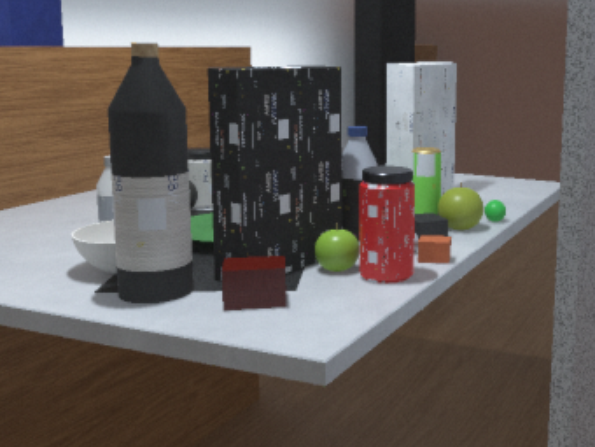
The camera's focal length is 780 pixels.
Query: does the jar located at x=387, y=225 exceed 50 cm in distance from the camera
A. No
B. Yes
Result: B.
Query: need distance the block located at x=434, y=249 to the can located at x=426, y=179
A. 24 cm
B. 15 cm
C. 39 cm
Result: A.
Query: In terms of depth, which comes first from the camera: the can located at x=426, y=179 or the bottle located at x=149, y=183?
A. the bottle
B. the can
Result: A.
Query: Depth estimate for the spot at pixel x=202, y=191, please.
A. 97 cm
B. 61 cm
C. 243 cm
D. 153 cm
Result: D.
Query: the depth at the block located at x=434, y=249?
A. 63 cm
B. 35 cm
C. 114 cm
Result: C.
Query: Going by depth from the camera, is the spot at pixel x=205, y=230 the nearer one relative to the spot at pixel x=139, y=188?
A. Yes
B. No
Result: B.
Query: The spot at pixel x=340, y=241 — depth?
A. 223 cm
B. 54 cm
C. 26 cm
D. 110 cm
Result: D.
